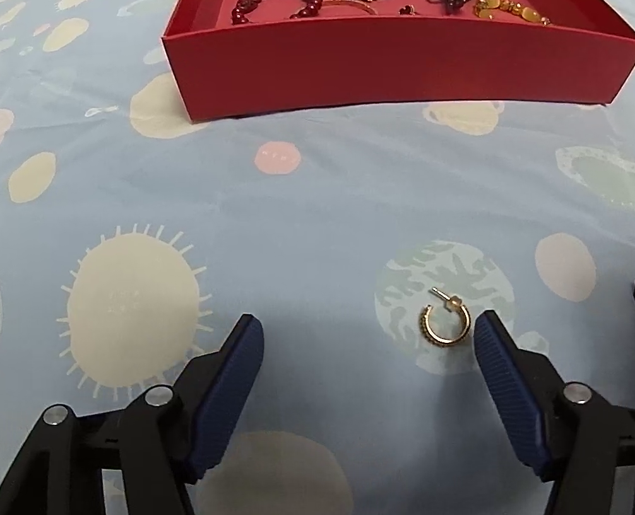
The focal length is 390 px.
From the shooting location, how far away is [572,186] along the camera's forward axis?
150 millimetres

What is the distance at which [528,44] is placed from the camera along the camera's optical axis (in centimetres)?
13.6

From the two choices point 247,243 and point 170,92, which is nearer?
point 247,243

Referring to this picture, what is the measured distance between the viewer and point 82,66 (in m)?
0.202

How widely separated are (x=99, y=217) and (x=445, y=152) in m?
0.155

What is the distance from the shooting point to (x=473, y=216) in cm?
14.5

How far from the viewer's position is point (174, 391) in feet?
0.266

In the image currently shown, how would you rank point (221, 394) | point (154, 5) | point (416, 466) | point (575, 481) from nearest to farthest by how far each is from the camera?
point (575, 481) < point (221, 394) < point (416, 466) < point (154, 5)

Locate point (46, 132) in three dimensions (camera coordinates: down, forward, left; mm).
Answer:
(-66, 177, 161)

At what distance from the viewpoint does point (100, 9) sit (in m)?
0.238

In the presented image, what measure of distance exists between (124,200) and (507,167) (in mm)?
170

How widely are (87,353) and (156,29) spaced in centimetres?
20.8

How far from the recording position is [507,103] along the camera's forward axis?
17.1cm

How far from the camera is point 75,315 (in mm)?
133

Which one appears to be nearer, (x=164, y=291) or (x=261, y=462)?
(x=261, y=462)

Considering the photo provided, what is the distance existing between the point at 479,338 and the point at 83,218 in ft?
0.543

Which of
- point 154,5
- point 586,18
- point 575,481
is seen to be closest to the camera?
point 575,481

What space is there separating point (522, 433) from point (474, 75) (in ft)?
0.501

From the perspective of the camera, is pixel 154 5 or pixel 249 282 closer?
pixel 249 282

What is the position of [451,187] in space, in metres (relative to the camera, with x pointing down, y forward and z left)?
(-0.028, 0.151, -0.055)

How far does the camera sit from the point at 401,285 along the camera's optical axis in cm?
13.5

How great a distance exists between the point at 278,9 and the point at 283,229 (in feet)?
0.534

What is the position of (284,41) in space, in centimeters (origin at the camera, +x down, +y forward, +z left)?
(-8.4, 13.5, 1.5)
